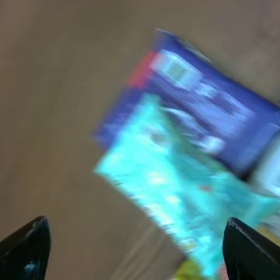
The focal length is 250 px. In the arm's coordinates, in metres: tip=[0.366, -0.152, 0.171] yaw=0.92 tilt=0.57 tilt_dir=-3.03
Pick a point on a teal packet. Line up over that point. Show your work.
Teal packet: pixel (184, 190)
Where the gripper would land: (195, 178)
Gap right in the picture ≈ -0.007 m
Gap up in the picture ≈ -0.010 m
Picture right, in the arm's axes = (cos(yaw), sin(yaw)) = (cos(0.92), sin(0.92)) = (0.606, 0.796)
Picture up, in the arm's axes = (-sin(yaw), cos(yaw)) = (-0.796, 0.606)
Move = gap right × picture right + gap up × picture up = -0.007 × (0.606, 0.796) + (-0.010) × (-0.796, 0.606) = (0.004, -0.012) m
New position = tip + move = (0.366, -0.152) + (0.004, -0.012) = (0.370, -0.164) m
Distance to move = √(0.004² + (-0.012)²) = 0.013 m
Lined up before moving (within 0.02 m)? 0.013 < 0.02, so yes
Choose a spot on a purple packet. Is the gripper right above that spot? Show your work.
Purple packet: pixel (215, 101)
Where the gripper would land: (195, 178)
Gap right in the picture ≈ 0.014 m
Gap up in the picture ≈ 0.062 m
Picture right, in the arm's axes = (cos(yaw), sin(yaw)) = (cos(0.92), sin(0.92)) = (0.606, 0.796)
Picture up, in the arm's axes = (-sin(yaw), cos(yaw)) = (-0.796, 0.606)
Move = gap right × picture right + gap up × picture up = 0.014 × (0.606, 0.796) + 0.062 × (-0.796, 0.606) = (-0.041, 0.049) m
New position = tip + move = (0.366, -0.152) + (-0.041, 0.049) = (0.325, -0.103) m
Distance to move = √((-0.041)² + 0.049²) = 0.064 m
Lined up (within 0.02 m)? 0.064 ≥ 0.02, so no
